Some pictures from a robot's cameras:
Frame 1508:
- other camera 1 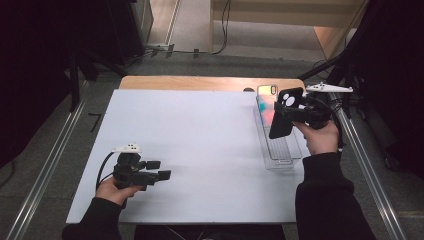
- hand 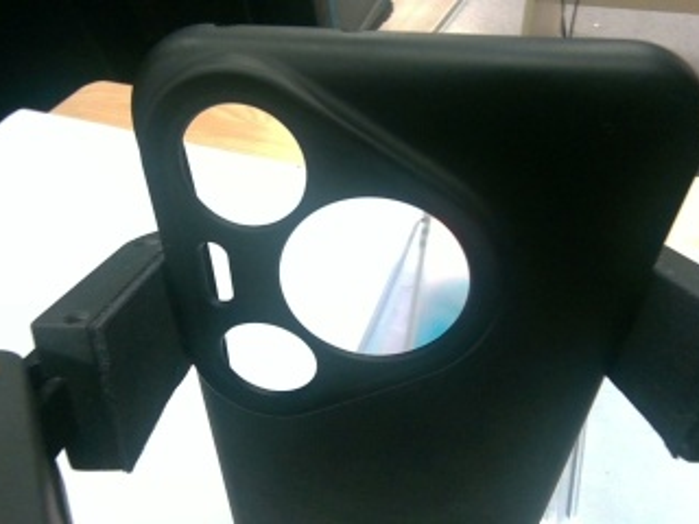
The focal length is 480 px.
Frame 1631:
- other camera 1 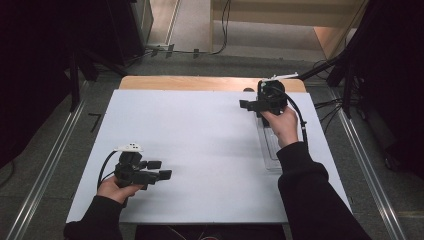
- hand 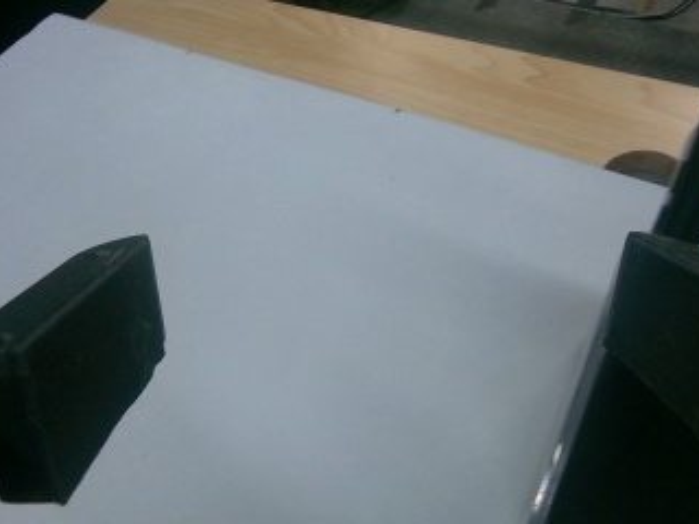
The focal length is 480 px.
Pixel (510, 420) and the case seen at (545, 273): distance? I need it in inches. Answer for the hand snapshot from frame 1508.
1.2 inches

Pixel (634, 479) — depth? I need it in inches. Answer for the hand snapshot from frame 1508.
9.1 inches

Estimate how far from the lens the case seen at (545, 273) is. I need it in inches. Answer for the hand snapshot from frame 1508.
2.9 inches

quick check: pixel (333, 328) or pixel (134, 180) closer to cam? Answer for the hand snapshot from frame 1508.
pixel (333, 328)

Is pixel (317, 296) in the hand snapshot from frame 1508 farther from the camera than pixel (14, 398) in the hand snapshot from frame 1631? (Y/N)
Y

